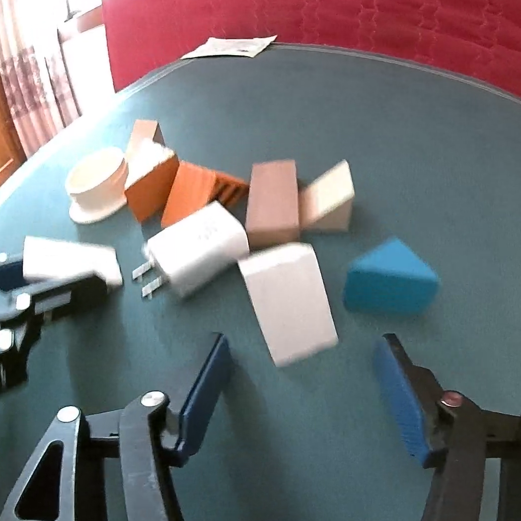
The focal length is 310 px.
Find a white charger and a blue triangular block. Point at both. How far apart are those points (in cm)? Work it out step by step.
White charger: at (204, 243), depth ≈ 13.0 cm
Blue triangular block: at (389, 278), depth ≈ 11.0 cm
Difference in the image plane ≈ 7.6 cm
Depth difference = 13.0 − 11.0 = 2.0 cm
Total distance = √(difference in the image plane² + depth difference²) = √(7.6² + 2.0²) = 7.9 cm
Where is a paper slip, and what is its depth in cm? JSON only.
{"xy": [215, 45], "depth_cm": 42.4}
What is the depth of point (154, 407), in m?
0.065
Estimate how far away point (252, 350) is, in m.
0.114
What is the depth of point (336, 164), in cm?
19.2
